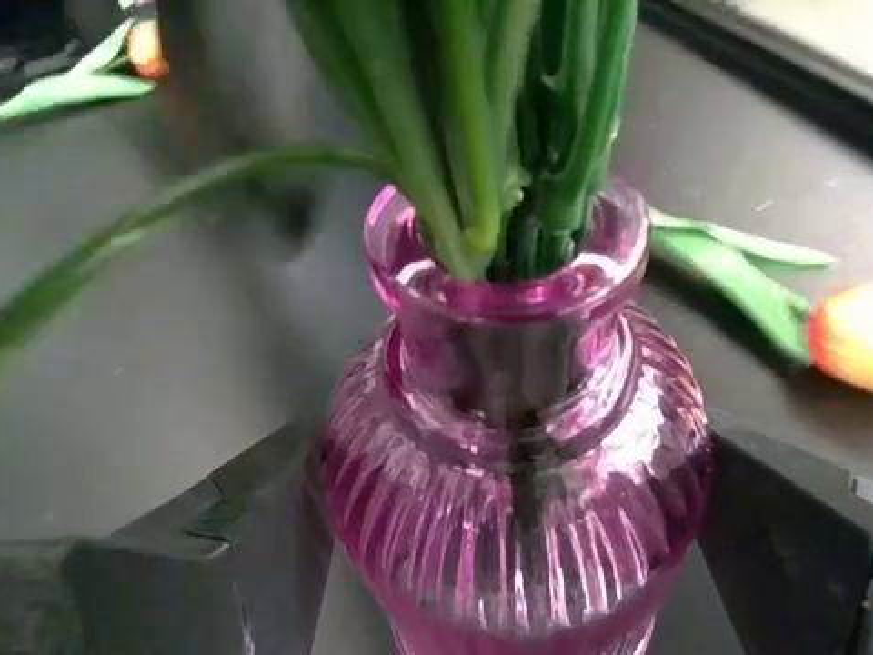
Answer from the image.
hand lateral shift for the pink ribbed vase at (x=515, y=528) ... 0.4 cm to the left.
